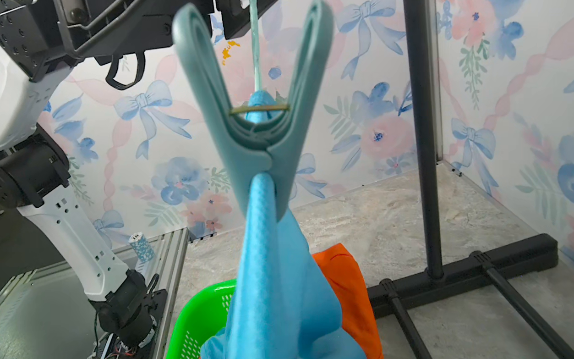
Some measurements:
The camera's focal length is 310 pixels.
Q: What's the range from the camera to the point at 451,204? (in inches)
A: 27.3 inches.
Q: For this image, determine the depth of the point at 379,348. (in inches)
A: 15.2 inches.
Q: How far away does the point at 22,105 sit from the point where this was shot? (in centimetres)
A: 33.2 centimetres.
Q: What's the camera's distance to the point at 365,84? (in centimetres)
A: 77.3 centimetres.
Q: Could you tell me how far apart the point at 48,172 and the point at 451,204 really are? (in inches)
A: 29.8 inches.
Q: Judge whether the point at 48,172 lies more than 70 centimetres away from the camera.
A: No.
